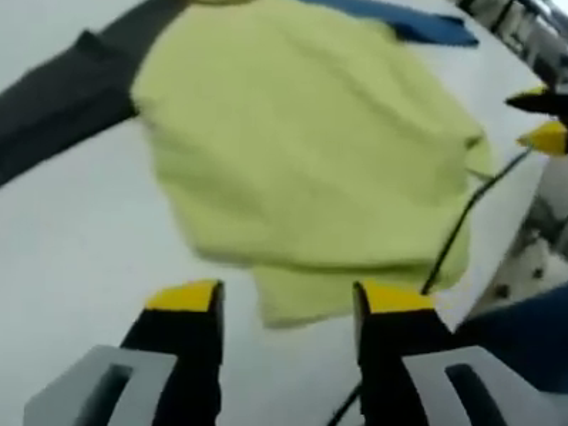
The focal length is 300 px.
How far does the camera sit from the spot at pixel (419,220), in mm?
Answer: 205 millimeters
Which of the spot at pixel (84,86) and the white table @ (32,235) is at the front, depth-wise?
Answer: the white table @ (32,235)
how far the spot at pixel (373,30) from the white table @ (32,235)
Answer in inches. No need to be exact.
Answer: 17 inches
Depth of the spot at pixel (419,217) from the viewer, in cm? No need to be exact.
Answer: 21 centimeters
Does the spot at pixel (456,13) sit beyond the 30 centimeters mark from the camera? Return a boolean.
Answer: true
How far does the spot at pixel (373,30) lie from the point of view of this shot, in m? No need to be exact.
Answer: 0.33 meters
